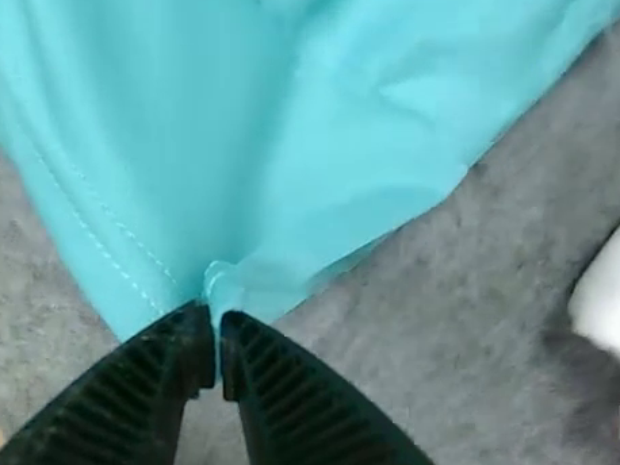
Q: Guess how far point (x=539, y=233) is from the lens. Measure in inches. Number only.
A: 8
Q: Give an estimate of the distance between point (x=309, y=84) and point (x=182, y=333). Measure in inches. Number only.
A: 3
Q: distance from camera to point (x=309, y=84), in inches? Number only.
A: 7
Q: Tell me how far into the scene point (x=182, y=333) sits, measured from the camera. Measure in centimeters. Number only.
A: 12
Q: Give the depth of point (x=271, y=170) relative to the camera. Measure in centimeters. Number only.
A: 18
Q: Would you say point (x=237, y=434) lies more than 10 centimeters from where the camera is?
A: Yes
